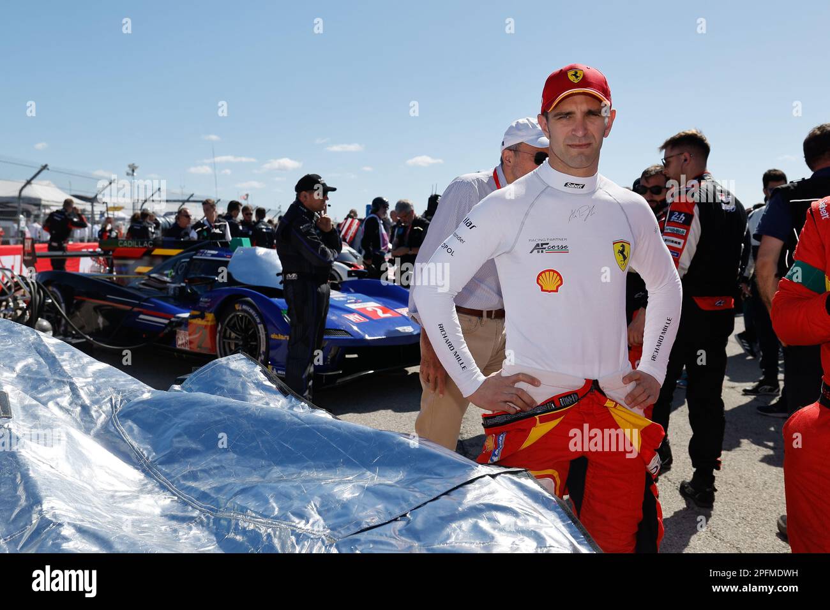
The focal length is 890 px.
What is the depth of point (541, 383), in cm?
257.3
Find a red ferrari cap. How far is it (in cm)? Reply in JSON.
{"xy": [574, 85], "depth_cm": 260.8}
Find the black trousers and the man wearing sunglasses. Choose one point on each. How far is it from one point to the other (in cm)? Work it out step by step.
Black trousers: at (701, 381), depth: about 404.3 cm
Man wearing sunglasses: at (703, 302), depth: about 400.6 cm
Difference in the image plane: about 36.0 cm
Depth difference = 404.3 - 400.6 = 3.7 cm
Straight-line distance = sqrt(difference in the image plane^2 + depth difference^2) = sqrt(36.0^2 + 3.7^2) = 36.2 cm
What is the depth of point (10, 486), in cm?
233.1
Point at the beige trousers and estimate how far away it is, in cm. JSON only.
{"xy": [453, 402], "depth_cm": 332.4}
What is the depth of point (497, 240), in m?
2.595
